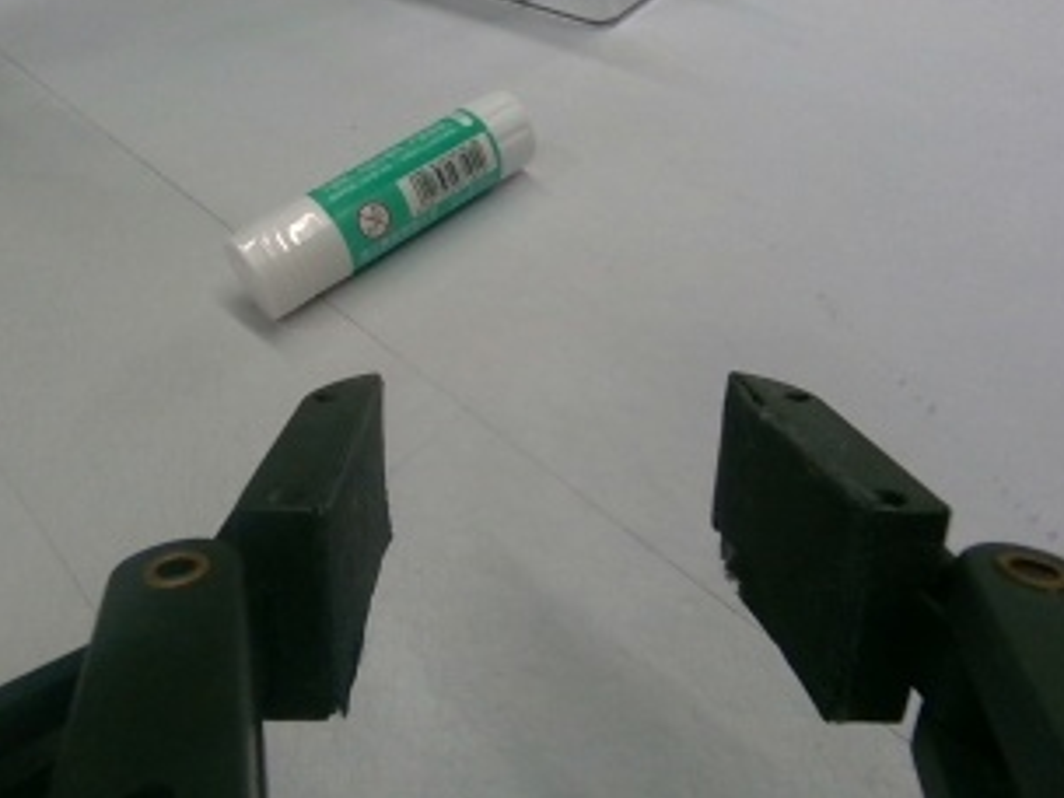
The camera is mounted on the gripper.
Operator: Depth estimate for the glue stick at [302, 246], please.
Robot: About 202 millimetres.
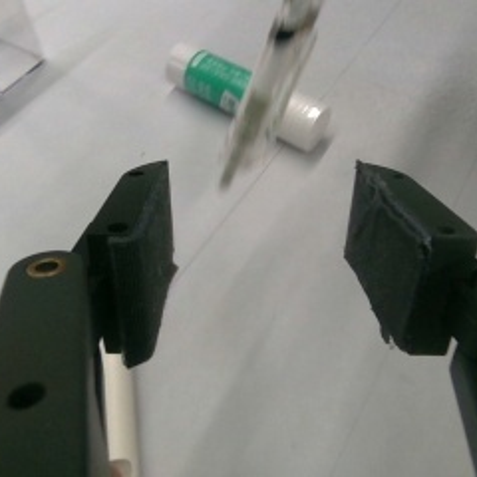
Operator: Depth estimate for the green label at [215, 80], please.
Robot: About 231 millimetres.
